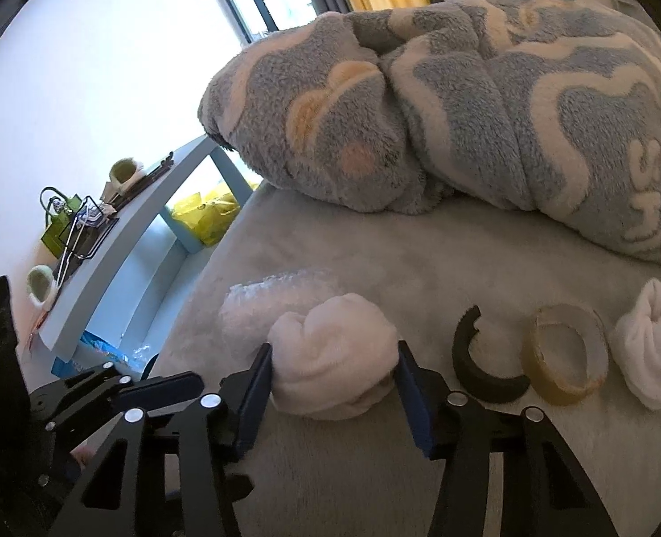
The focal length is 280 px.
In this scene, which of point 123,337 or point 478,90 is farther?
point 123,337

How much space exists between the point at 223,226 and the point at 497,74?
3.823 feet

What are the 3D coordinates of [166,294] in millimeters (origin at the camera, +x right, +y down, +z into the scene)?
(-726, 110, 1053)

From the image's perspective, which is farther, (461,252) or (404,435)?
(461,252)

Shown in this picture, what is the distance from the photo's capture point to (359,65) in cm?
13.8

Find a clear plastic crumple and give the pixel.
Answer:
(263, 305)

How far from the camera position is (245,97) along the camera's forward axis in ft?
0.477

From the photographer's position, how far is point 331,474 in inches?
3.75

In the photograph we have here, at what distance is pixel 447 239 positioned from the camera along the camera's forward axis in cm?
17.1

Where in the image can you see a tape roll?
(566, 354)

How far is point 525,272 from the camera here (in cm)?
13.5

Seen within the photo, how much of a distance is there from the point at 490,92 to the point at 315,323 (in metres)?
0.156

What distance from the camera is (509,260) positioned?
14.4 cm

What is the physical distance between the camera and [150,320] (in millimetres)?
965

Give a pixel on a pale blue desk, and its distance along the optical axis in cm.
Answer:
(125,234), 44.4 cm

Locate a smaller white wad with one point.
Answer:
(650,345)

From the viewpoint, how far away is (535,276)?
131mm

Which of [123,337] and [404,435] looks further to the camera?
[123,337]

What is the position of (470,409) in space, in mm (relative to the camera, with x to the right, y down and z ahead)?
(43, 43, 68)

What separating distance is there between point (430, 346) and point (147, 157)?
1.322 metres

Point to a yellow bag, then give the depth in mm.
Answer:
(205, 211), 1074 mm

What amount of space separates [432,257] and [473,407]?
4.40 inches
